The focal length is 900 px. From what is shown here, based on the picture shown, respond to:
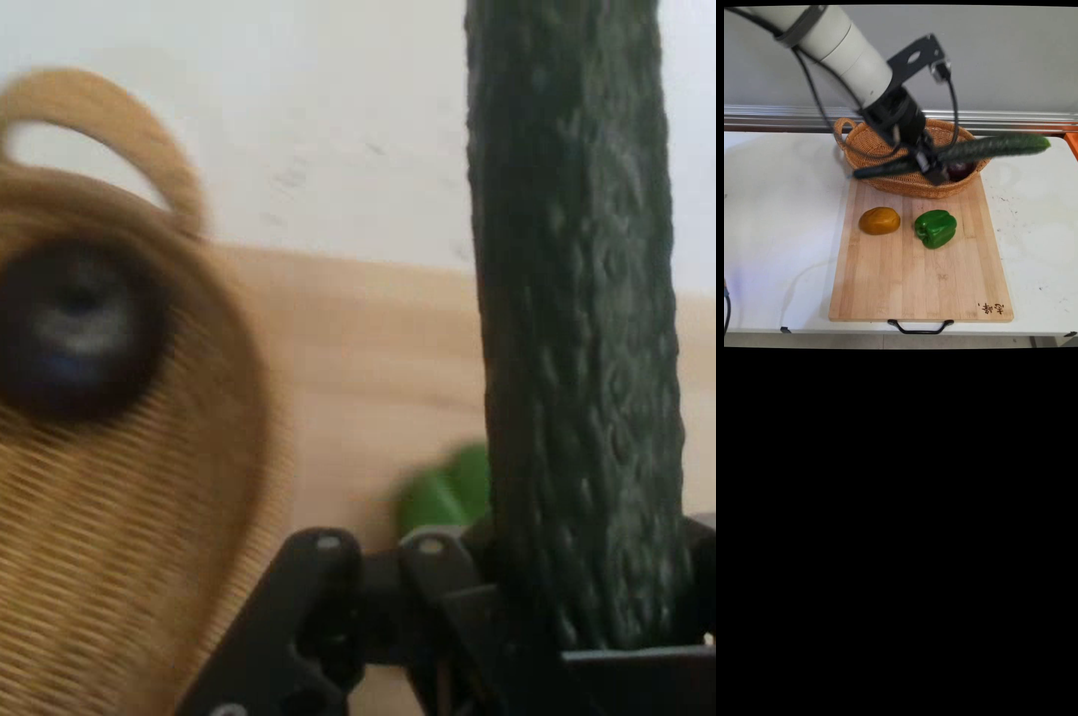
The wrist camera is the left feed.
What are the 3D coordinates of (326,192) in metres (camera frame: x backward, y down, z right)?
(-0.431, -0.079, -0.015)

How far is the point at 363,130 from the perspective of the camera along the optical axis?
0.443 meters

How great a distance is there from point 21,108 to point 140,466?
15.7 cm

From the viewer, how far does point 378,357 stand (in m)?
0.395

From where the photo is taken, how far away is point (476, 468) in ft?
1.159

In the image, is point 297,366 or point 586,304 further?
point 297,366

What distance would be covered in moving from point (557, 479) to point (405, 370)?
10.42 inches

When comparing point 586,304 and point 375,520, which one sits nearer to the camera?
point 586,304

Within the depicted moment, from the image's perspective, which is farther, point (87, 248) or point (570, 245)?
point (87, 248)

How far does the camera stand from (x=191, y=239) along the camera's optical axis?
0.386 meters

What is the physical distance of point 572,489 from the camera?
5.01 inches

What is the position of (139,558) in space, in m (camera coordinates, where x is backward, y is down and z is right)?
(-0.378, 0.083, -0.090)

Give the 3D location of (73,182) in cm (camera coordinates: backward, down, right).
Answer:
(-38.5, -7.4, -11.9)

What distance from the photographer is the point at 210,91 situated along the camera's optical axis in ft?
1.472

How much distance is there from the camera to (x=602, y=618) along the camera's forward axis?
126 mm

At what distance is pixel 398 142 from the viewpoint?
0.440 m

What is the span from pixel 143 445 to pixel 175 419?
1.8 cm

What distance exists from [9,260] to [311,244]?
0.129m

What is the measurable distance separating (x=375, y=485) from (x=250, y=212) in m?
0.144

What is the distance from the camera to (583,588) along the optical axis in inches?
4.98

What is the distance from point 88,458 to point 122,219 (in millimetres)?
103
